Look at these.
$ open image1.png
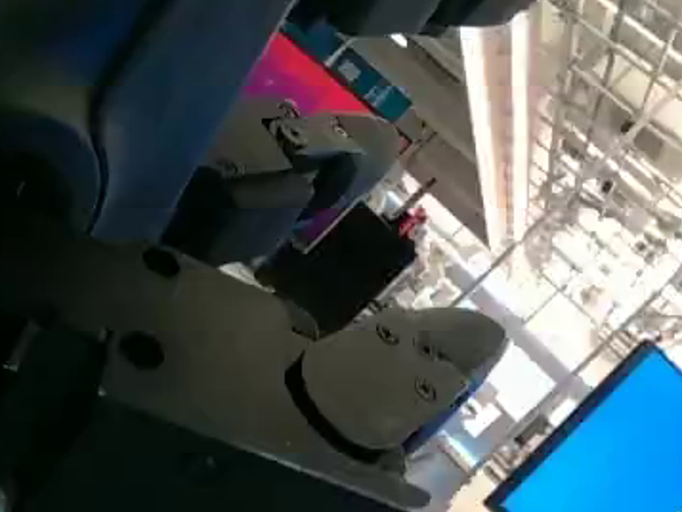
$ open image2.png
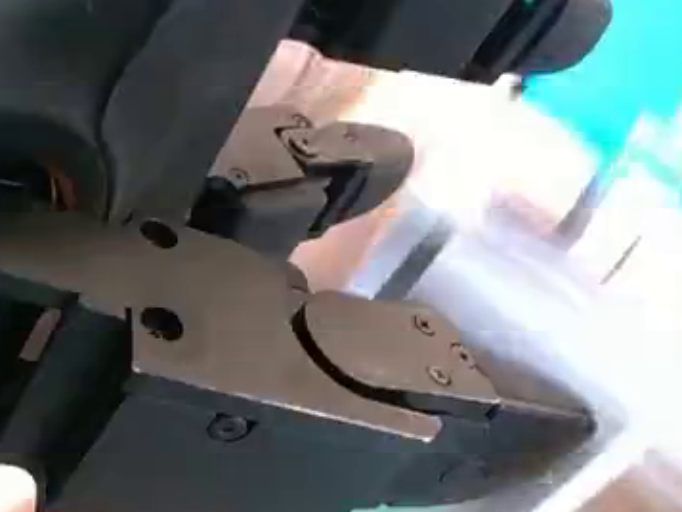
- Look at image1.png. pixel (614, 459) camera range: 107 cm.
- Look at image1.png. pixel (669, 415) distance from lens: 109 cm.
